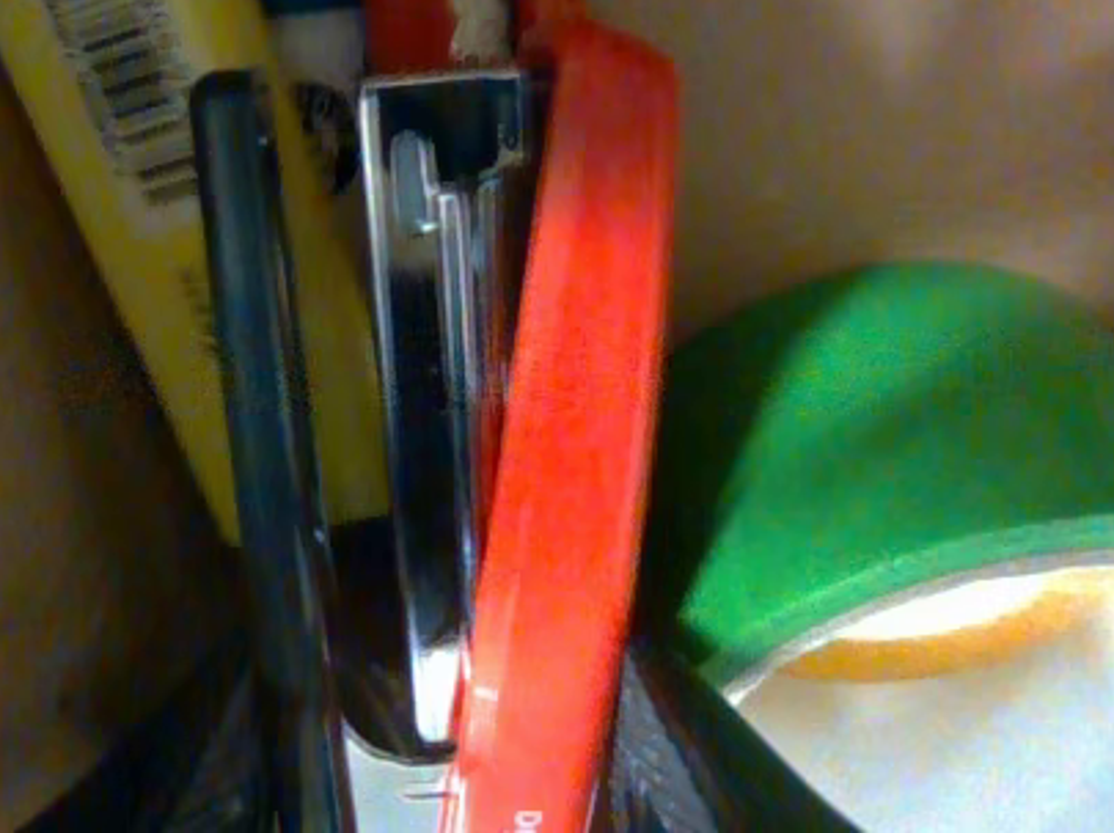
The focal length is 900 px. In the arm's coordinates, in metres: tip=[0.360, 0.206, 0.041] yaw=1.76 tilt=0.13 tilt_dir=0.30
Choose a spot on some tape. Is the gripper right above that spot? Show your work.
Tape: at (928, 443)
Where the gripper would land: (444, 662)
Gap right in the image ≈ 0.048 m
Gap up in the image ≈ 0.023 m
Image right, in the arm's axes = (cos(yaw), sin(yaw)) = (cos(1.76), sin(1.76)) = (-0.188, 0.982)
Image up, in the arm's axes = (-sin(yaw), cos(yaw)) = (-0.982, -0.188)
Move = gap right × image right + gap up × image up = 0.048 × (-0.188, 0.982) + 0.023 × (-0.982, -0.188) = (-0.032, 0.043) m
New position = tip + move = (0.360, 0.206) + (-0.032, 0.043) = (0.328, 0.249) m
Distance to move = √((-0.032)² + 0.043²) = 0.054 m
Lined up (within 0.02 m)? 0.054 ≥ 0.02, so no
